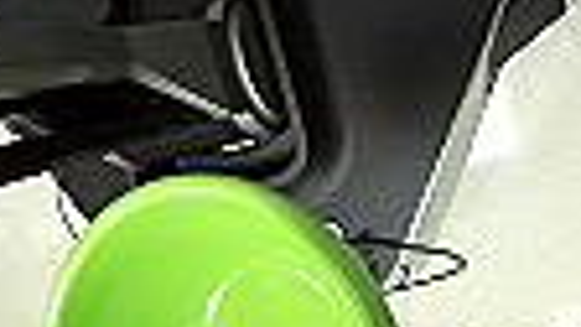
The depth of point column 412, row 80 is 39.2 cm.
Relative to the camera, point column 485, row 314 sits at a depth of 73.0 cm.
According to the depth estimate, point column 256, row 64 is 38.6 cm from the camera.
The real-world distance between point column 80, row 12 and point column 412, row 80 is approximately 39.1 cm.
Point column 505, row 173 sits 67.5 cm from the camera.
